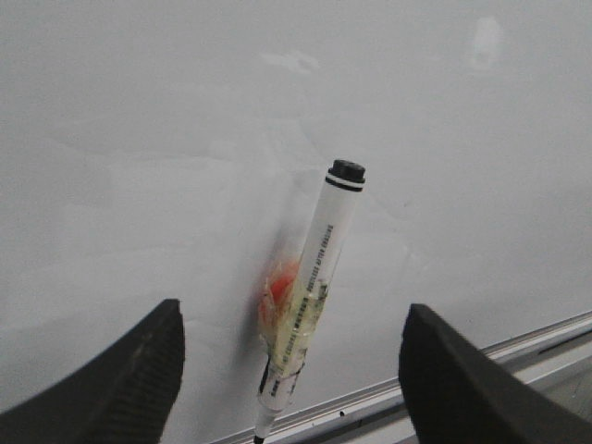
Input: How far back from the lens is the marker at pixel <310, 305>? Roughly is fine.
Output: About 185 millimeters
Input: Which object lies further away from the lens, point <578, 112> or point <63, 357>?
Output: Point <578, 112>
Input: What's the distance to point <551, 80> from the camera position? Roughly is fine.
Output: About 241 millimeters
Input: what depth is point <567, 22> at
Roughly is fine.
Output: About 228 millimeters
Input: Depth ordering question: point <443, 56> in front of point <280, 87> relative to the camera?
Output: No
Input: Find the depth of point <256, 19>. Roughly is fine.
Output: About 149 millimeters
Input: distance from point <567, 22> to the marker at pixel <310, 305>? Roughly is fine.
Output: About 188 millimeters
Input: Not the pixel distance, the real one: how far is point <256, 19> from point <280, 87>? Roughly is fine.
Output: About 24 millimeters
